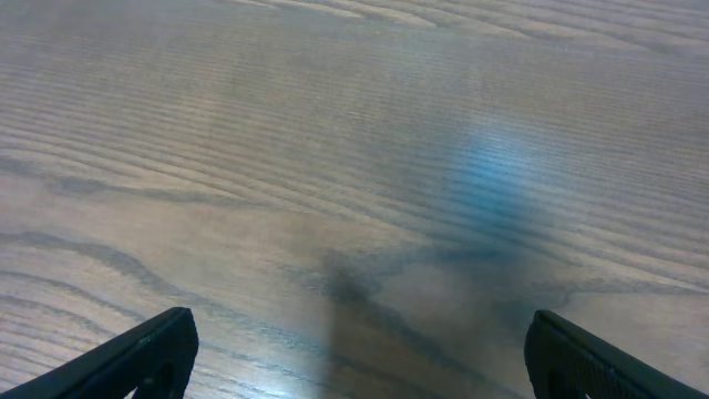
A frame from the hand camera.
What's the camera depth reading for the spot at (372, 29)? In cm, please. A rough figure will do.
29

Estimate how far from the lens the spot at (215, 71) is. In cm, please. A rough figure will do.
28

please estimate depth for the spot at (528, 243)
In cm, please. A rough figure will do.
21

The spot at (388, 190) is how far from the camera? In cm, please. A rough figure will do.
23

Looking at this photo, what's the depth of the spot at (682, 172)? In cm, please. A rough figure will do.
22

